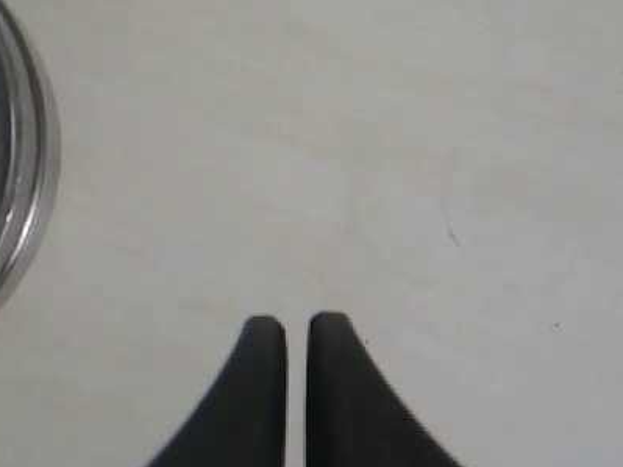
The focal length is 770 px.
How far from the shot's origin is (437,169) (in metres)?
0.277

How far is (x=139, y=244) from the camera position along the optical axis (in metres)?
0.269

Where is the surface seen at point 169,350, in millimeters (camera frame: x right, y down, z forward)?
(-49, 40, 268)

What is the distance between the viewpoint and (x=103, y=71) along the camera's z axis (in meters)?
0.270

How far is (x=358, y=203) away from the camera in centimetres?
27.4

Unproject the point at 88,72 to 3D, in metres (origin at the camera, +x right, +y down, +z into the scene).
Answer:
(-0.079, -0.057, 0.269)

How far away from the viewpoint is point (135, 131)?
0.270 m

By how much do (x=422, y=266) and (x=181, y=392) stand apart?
94 millimetres

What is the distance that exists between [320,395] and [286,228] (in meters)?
0.181

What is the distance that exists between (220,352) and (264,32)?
115 mm

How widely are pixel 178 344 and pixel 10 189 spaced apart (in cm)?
10.1

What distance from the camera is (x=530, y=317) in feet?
0.907

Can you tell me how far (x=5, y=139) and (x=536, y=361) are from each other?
190mm

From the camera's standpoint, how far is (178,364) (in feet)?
0.879

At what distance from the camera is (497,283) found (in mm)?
276

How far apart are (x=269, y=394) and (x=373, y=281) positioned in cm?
18.4

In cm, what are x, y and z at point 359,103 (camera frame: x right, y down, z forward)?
(1.8, -4.7, 27.6)

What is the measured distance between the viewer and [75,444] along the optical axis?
26.5cm
